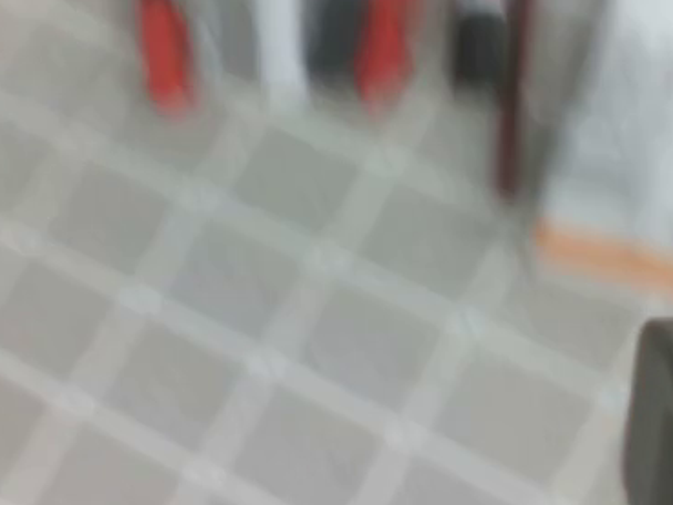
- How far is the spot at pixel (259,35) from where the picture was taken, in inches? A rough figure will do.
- about 14 in
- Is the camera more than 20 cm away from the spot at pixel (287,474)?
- yes
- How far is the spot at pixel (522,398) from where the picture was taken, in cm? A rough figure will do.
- about 33 cm
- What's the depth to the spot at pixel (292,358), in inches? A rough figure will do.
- about 13 in
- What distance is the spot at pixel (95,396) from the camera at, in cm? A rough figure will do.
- about 34 cm
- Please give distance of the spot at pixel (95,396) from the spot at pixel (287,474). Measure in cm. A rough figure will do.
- about 6 cm
